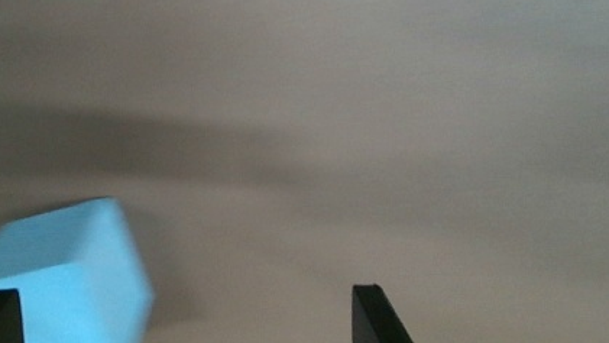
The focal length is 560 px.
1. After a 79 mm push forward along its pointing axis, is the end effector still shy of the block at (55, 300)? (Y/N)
N
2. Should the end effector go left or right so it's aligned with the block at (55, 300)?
left
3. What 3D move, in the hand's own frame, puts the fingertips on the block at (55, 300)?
54 mm left, 26 mm down, 50 mm forward
